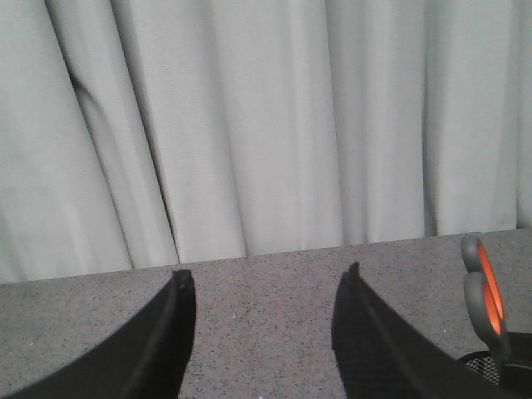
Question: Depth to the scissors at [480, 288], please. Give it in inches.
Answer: I'd say 10.7 in.

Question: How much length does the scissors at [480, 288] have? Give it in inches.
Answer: About 3.6 in, I think.

